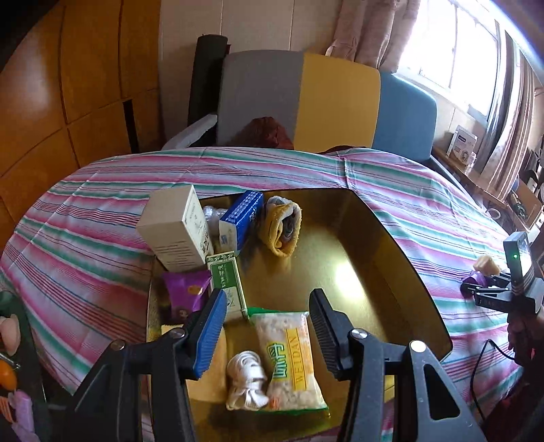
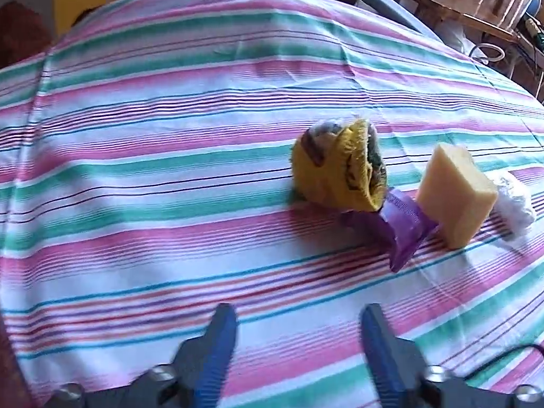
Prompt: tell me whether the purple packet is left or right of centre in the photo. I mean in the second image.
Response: Right.

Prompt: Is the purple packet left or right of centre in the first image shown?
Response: Left.

